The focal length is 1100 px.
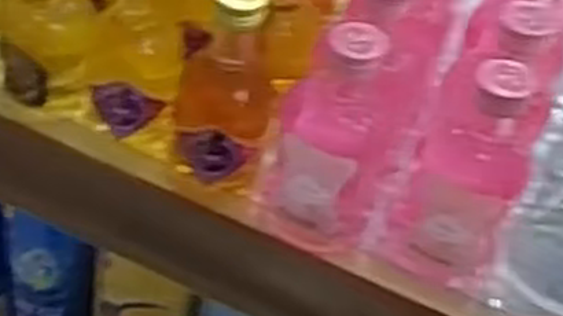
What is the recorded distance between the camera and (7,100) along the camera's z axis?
457 millimetres

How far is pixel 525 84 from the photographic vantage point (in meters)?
0.380

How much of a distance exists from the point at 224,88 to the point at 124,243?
0.140 m

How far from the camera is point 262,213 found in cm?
45.1

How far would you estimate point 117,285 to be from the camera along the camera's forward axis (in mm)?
541

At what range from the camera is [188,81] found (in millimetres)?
427

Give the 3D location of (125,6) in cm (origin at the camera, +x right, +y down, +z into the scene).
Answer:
(-6.1, -6.0, 42.7)

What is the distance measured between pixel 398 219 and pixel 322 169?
2.13 inches

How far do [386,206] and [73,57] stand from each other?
5.59 inches

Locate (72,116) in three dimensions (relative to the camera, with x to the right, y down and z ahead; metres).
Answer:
(-0.089, -0.018, 0.458)

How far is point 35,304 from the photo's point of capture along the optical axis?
1.945ft

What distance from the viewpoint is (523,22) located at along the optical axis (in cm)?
39.8

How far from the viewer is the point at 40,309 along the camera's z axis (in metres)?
0.595

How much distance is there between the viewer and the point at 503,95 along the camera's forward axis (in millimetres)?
381

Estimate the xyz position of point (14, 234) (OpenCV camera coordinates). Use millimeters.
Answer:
(-137, 39, 553)
